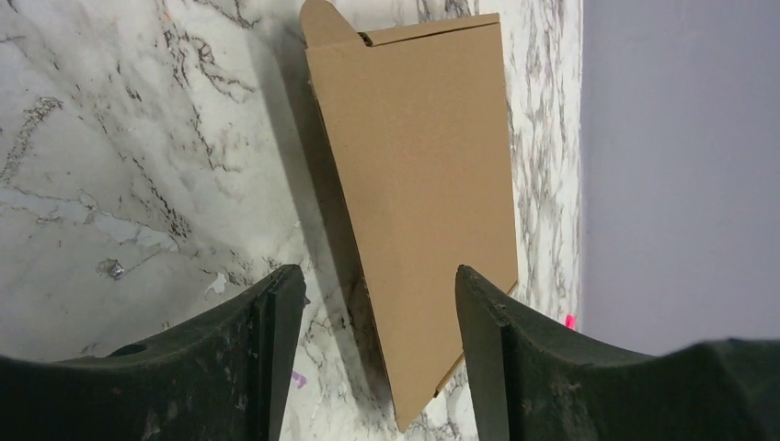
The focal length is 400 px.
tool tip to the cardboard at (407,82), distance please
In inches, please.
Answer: 3.5 inches.
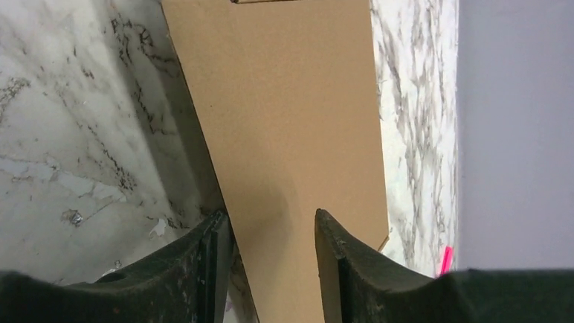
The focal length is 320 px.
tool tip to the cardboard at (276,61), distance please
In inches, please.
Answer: 2.8 inches.
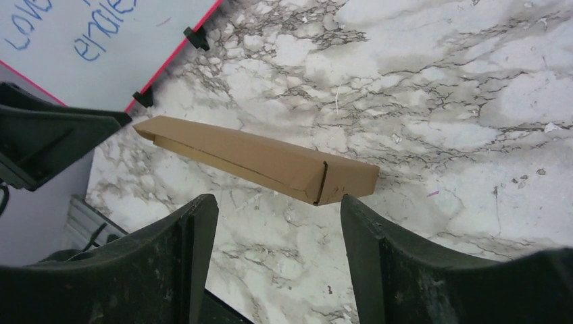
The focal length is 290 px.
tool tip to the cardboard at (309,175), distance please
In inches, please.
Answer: 1.9 inches.
